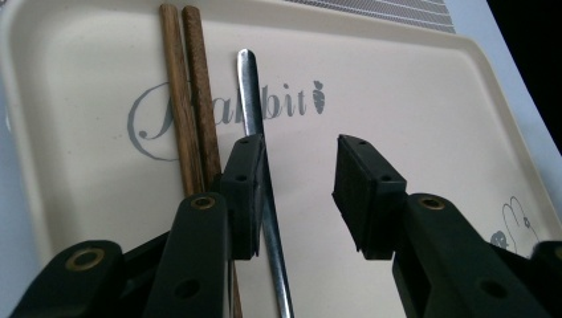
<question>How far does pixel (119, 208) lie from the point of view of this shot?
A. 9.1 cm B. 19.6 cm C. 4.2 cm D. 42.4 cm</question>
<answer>A</answer>
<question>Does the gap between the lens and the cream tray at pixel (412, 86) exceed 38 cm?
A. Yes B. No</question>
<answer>B</answer>
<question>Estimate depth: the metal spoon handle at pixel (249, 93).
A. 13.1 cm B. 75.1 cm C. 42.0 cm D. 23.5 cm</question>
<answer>A</answer>
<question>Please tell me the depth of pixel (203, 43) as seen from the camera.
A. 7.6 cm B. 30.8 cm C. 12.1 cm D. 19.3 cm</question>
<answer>C</answer>
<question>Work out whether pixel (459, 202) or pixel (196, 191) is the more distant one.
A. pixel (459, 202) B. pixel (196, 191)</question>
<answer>A</answer>
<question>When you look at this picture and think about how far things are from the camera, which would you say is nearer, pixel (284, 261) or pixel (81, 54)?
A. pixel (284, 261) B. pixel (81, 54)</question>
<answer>B</answer>
